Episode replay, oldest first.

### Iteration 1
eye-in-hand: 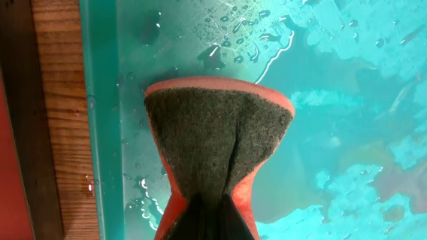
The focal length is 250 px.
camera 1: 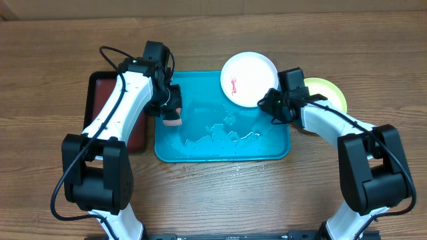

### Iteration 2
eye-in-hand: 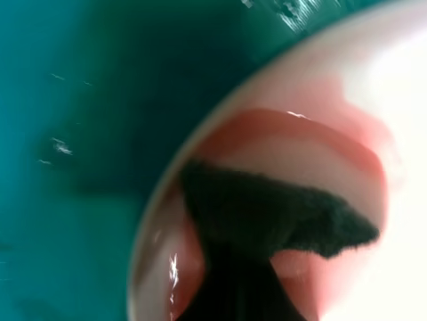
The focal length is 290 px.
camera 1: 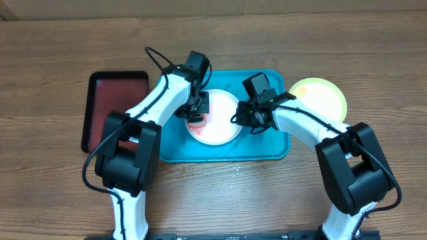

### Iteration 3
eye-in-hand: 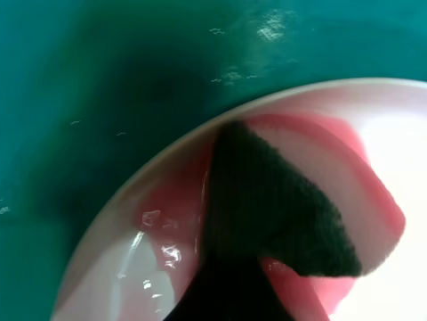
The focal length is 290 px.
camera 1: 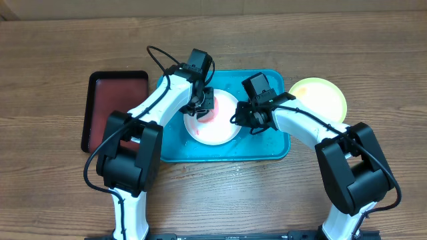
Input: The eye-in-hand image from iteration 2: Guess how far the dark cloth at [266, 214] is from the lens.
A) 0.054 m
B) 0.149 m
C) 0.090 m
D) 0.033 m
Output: C
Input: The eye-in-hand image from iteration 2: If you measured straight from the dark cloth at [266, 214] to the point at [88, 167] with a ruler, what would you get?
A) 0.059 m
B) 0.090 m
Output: A
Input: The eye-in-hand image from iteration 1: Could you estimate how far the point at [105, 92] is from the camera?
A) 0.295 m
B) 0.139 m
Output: B
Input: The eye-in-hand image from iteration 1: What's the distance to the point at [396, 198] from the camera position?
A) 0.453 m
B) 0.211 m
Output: B
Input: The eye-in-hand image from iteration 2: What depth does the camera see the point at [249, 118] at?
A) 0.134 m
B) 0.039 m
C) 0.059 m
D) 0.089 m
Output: D
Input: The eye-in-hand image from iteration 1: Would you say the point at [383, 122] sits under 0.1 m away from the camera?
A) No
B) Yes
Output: A
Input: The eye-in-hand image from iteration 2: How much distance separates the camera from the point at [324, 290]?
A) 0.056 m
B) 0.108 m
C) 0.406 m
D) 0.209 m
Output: B
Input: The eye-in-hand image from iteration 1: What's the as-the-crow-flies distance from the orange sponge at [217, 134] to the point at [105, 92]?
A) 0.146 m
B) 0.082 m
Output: B
